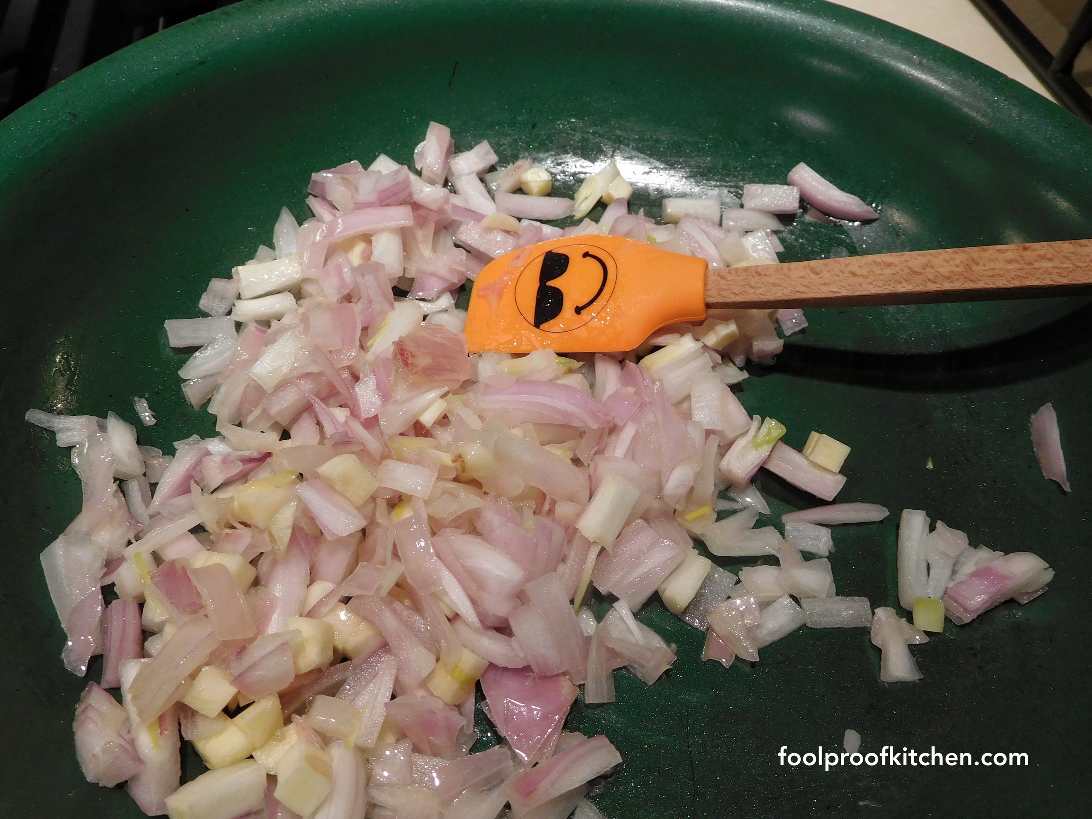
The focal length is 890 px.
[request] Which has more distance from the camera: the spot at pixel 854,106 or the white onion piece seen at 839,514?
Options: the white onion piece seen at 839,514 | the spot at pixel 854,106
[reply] the spot at pixel 854,106
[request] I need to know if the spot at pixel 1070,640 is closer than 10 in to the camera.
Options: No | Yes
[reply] Yes
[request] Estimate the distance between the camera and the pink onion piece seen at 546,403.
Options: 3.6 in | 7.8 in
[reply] 7.8 in
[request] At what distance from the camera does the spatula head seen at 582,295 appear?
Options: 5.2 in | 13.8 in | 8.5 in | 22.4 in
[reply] 8.5 in
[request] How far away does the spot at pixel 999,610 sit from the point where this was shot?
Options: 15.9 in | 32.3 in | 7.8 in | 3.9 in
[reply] 7.8 in
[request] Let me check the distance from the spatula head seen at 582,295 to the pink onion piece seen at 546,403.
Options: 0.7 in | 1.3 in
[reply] 1.3 in
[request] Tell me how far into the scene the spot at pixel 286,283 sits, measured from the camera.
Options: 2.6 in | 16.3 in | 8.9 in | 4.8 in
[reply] 8.9 in
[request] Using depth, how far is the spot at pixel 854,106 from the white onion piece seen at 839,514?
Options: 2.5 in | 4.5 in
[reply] 4.5 in
